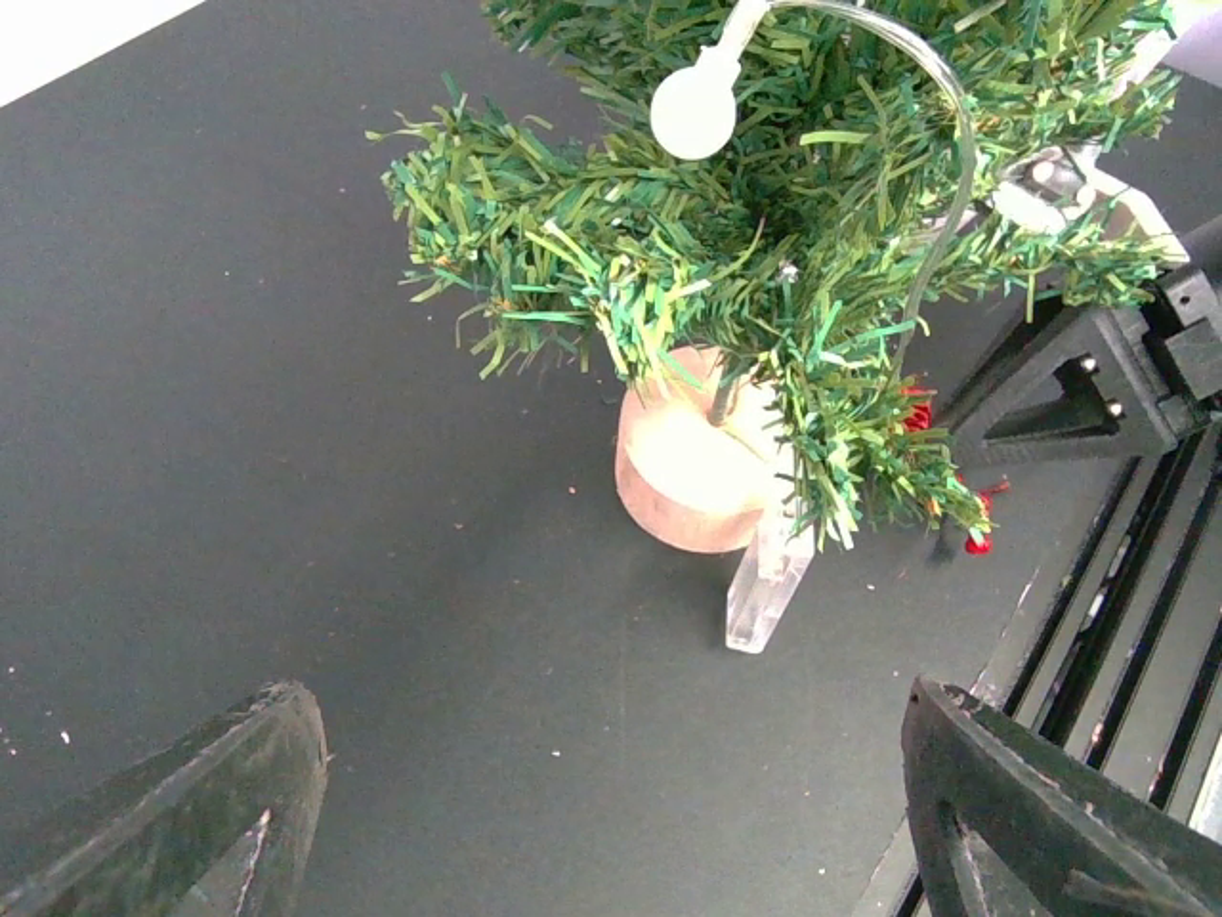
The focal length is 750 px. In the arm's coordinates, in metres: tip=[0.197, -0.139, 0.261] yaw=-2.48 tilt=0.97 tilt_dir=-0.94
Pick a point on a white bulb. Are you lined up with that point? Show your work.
White bulb: at (692, 111)
Going straight down, the gripper lands at: (588, 843)
Offset right in the picture ≈ 0.013 m
Offset up in the picture ≈ 0.106 m
Picture right, in the arm's axes = (cos(yaw), sin(yaw)) = (cos(-2.48), sin(-2.48)) = (-0.789, -0.614)
Picture up, in the arm's axes = (-sin(yaw), cos(yaw)) = (0.614, -0.789)
Move = offset right * picture right + offset up * picture up = 0.013 * (-0.789, -0.614) + 0.106 * (0.614, -0.789) = (0.055, -0.092) m
Target = tip + move = (0.197, -0.139) + (0.055, -0.092) = (0.252, -0.231) m
Distance to move = sqrt(0.055^2 + (-0.092)^2) = 0.107 m
Lined up (within 0.02 m)? 0.107 >= 0.02, so no
